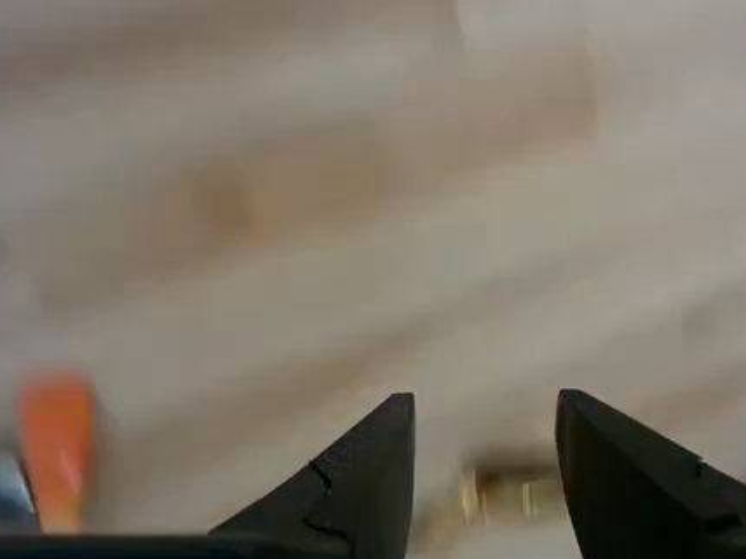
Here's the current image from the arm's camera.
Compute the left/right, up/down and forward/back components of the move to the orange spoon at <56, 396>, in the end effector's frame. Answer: left: 5.6 in, down: 1.5 in, forward: 3.0 in
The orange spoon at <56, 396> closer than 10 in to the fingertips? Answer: yep
